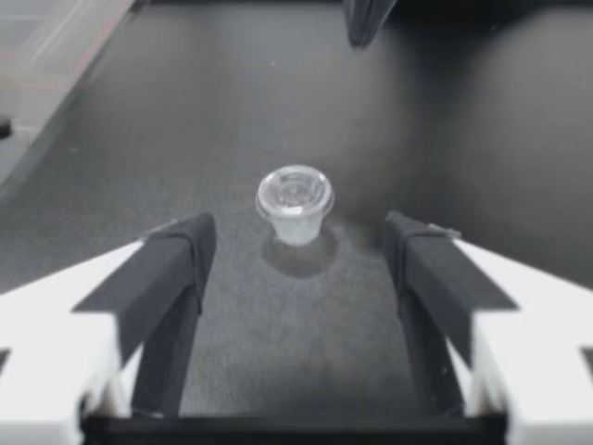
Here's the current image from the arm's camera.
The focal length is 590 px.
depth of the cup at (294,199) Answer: I'd estimate 0.346 m.
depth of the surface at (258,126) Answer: I'd estimate 0.465 m.
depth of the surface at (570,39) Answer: I'd estimate 0.535 m.
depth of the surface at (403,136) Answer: I'd estimate 0.445 m.
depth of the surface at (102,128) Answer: I'd estimate 0.477 m.
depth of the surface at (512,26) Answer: I'd estimate 0.559 m.
